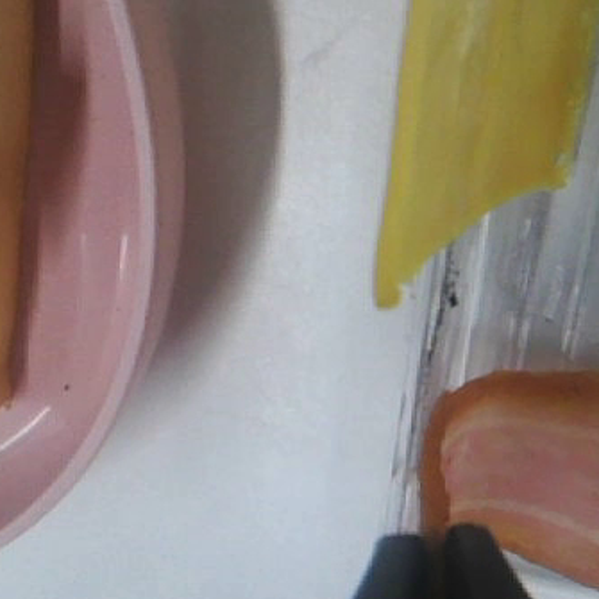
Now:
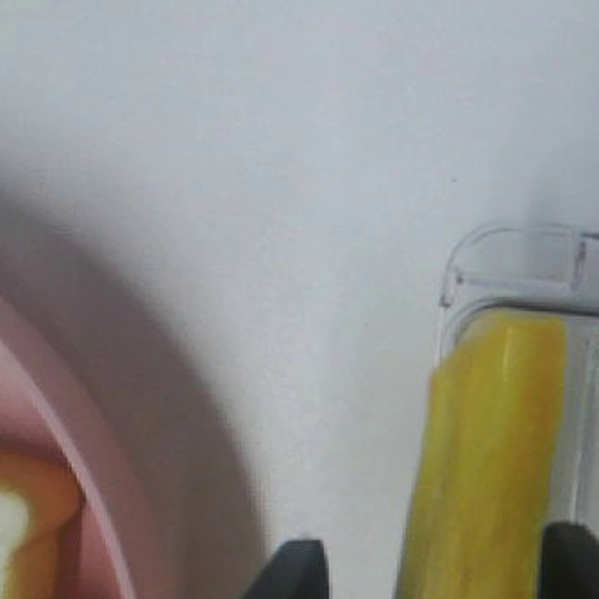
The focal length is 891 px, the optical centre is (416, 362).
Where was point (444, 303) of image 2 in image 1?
out of view
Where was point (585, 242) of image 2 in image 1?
out of view
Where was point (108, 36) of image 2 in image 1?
out of view
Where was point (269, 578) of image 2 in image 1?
on the gripper
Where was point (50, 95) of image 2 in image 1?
out of view
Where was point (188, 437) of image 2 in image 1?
out of view
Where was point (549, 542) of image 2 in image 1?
on the gripper
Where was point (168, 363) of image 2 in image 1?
out of view
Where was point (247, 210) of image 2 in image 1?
out of view
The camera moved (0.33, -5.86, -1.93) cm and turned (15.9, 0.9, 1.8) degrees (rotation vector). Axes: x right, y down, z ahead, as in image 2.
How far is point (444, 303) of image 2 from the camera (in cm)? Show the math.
Same point in image 1: out of view, so can't triangulate
Estimated depth ≈ 19.0 cm
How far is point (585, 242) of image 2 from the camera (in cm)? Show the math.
Same point in image 1: out of view, so can't triangulate
Estimated depth ≈ 18.4 cm
